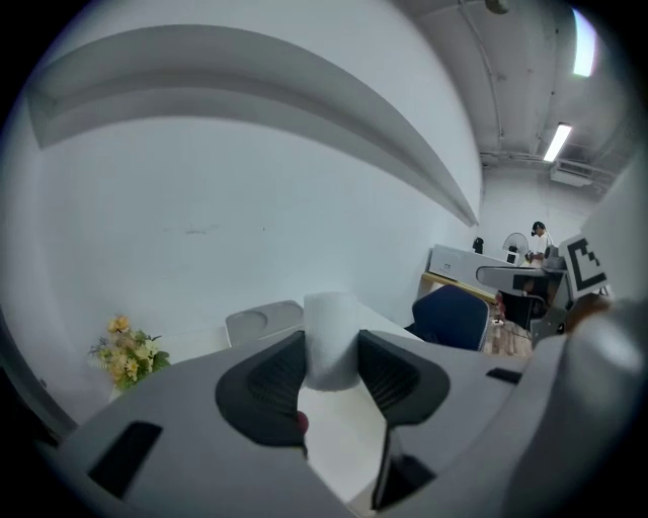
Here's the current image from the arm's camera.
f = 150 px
which is deeper the white roll at 331,325 or pixel 289,184
Tell me briefly.
Farther: pixel 289,184
Taking depth into account, what's the distance between pixel 225,231 and the white roll at 331,325? Answer in a sentence.
It's about 14.6 in.
Tell me which of pixel 211,284 and pixel 371,252 sits nearer to the lens. Answer in a sentence.
I'd say pixel 211,284.
